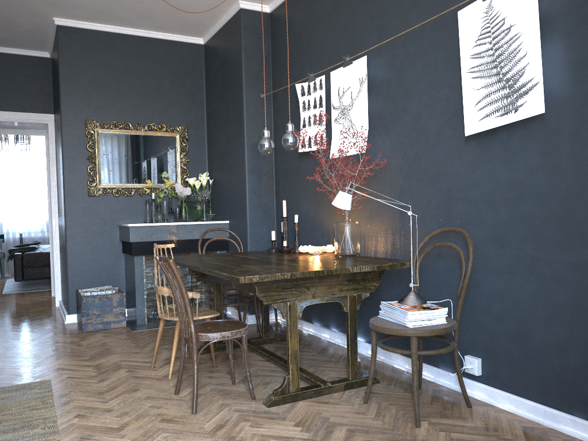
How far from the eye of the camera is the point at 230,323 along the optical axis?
2.93 metres

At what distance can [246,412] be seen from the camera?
8.65 ft

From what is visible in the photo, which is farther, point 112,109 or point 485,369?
point 112,109

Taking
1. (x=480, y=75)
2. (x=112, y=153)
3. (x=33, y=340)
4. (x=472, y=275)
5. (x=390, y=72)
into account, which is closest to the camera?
(x=480, y=75)

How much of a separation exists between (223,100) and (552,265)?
3.76m

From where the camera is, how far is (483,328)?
2.72 meters

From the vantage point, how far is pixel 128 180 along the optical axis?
5319 millimetres

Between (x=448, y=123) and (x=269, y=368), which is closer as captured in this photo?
(x=448, y=123)

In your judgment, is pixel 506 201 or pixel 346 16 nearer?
pixel 506 201

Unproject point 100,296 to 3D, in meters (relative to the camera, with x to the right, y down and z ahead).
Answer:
(-1.77, 0.62, 4.67)

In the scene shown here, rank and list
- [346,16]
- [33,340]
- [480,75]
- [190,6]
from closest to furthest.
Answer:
[480,75] → [346,16] → [33,340] → [190,6]

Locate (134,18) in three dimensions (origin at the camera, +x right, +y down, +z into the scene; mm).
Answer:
(-1574, -2079, 5028)

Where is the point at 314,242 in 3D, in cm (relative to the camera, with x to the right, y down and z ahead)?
(18, 11, 428)

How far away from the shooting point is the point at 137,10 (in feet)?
15.9

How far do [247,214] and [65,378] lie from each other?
213 cm

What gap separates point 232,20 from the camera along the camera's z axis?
4931mm

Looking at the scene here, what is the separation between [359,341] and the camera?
3714 millimetres

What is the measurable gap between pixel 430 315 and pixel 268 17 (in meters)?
3.52

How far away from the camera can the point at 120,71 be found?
5.29 meters

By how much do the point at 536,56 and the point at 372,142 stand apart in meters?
1.37

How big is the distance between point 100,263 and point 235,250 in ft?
4.64

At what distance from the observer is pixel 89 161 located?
16.9 feet

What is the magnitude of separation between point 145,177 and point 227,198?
94cm
